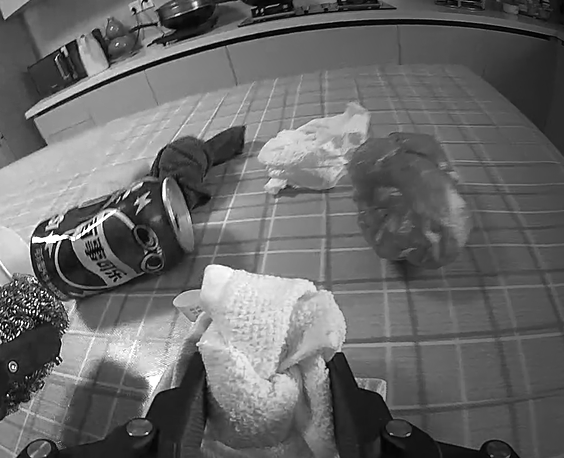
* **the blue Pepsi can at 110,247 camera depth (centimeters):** 18
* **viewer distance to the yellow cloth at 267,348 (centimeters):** 10
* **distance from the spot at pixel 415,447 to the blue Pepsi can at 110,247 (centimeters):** 18
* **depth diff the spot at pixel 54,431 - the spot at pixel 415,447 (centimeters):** 8
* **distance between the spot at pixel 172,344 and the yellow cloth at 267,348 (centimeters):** 10
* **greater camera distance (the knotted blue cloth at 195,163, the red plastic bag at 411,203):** knotted blue cloth
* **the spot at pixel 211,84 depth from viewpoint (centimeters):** 151
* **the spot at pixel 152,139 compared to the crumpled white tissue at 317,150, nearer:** crumpled white tissue at 317,150
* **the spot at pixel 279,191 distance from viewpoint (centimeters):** 26
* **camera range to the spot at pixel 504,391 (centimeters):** 12
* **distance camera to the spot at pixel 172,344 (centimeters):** 18
